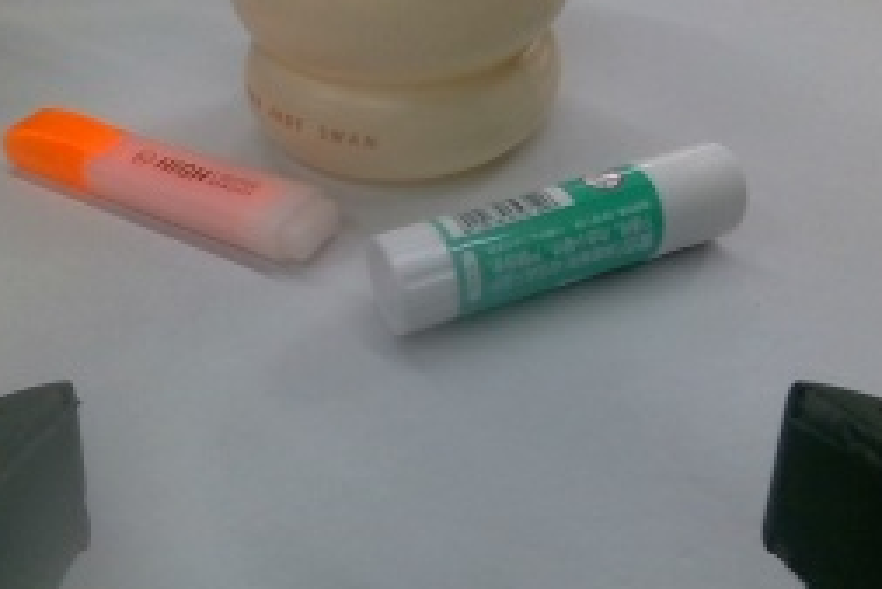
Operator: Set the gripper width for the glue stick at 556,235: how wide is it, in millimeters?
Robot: About 24 mm.
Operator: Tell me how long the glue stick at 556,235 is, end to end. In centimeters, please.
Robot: About 9.8 cm.
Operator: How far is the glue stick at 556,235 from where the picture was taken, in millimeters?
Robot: About 180 mm.
